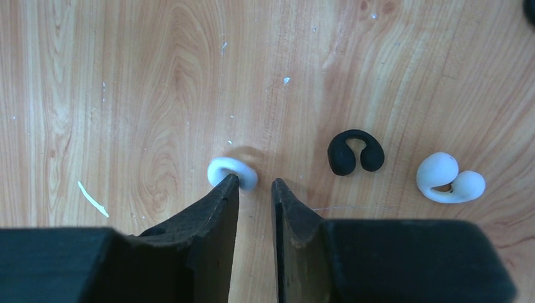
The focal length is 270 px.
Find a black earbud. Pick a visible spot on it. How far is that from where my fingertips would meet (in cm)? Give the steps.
Where the fingertips would meet: pixel (253, 182), depth ≈ 14.9 cm
Black earbud: pixel (342, 161), depth ≈ 13.1 cm
Ahead = object depth − fingertip depth = 13.1 − 14.9 = -1.8 cm
Right of the fingertips ≈ 4.4 cm
Down from the fingertips ≈ -1.3 cm
Total distance = √(ahead² + right² + down²) = √((-1.8)² + 4.4² + (-1.3)²) = 4.9 cm
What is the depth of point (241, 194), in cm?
16.2
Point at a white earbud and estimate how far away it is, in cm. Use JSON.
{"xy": [437, 173], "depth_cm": 12.2}
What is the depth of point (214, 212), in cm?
9.5
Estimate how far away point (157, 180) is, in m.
0.176
